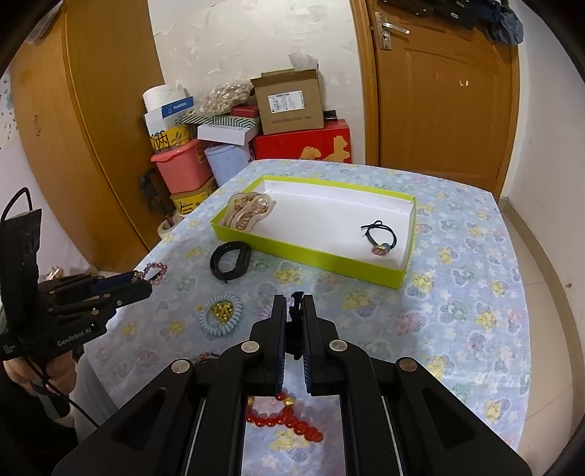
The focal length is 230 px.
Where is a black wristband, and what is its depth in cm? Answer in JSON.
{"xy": [240, 268], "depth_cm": 27.6}
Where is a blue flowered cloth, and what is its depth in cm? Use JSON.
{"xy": [457, 314], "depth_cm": 18.8}
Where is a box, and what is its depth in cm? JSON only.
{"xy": [289, 98], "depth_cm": 71.8}
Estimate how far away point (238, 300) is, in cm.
24.7
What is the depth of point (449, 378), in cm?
14.4
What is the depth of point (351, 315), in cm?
21.9
